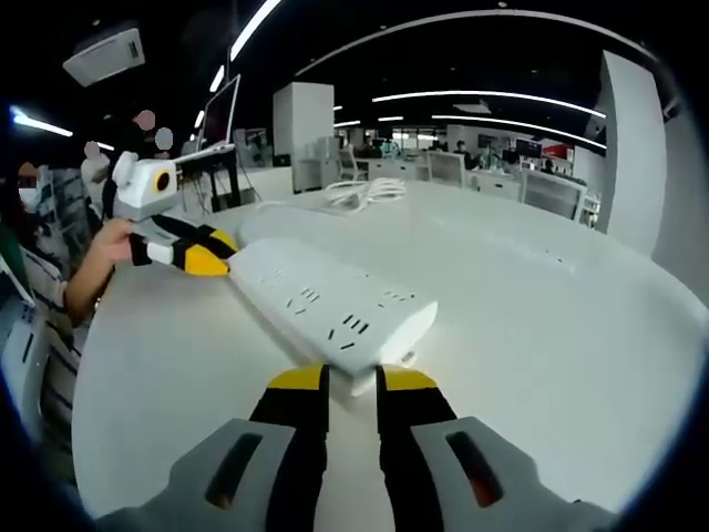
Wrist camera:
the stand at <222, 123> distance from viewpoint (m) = 0.560
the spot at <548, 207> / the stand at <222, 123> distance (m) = 1.665
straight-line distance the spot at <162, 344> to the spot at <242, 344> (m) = 0.078
